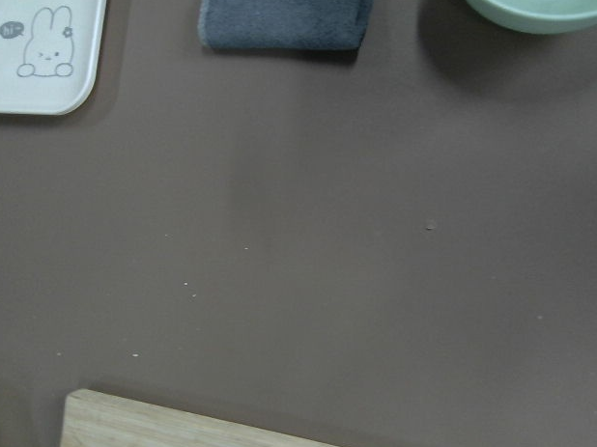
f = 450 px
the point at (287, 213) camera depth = 12.8 inches
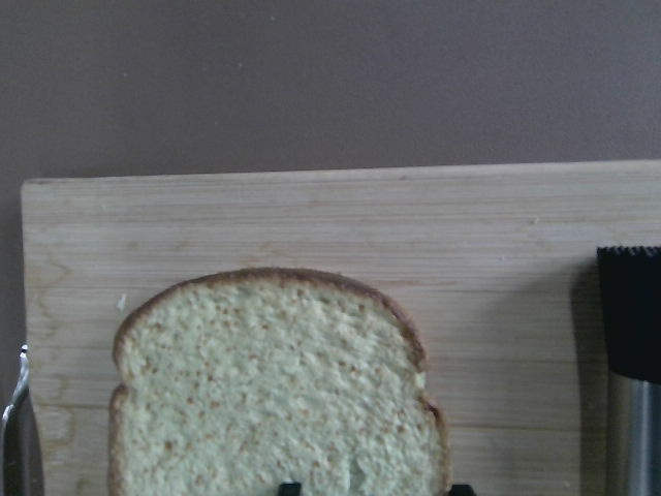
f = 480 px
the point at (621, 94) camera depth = 6.6 inches
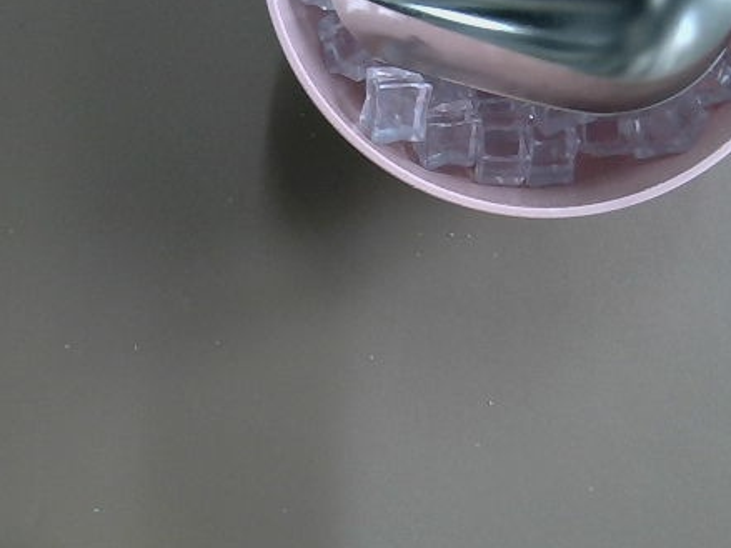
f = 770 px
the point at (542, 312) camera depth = 14.2 inches
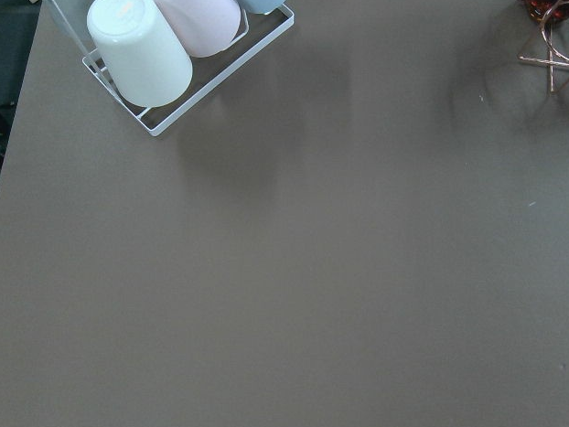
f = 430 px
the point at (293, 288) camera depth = 17.5 inches
